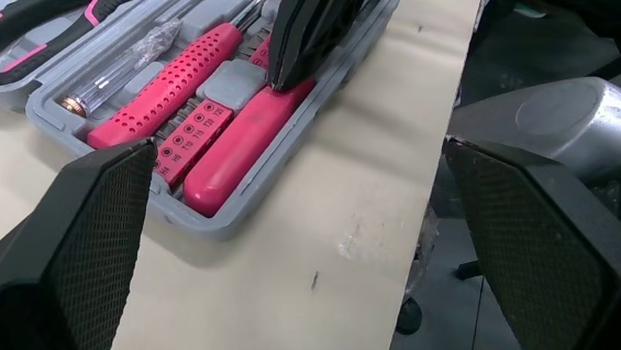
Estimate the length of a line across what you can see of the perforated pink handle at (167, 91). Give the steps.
Physical span ≈ 2.0 cm
Opposite edges: (154, 77), (180, 106)
Span in the image = sqrt((180 - 154)^2 + (106 - 77)^2) = 39 px
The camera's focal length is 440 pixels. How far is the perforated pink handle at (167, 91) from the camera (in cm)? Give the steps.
Depth = focal length * physical span / span in the image = 440 * 2.0 / 39 = 22.6 cm
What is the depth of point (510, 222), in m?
0.077
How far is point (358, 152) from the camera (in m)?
0.199
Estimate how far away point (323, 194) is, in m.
0.185
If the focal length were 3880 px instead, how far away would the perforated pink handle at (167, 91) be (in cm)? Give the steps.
Depth = focal length * physical span / span in the image = 3880 * 2.0 / 39 = 199.0 cm
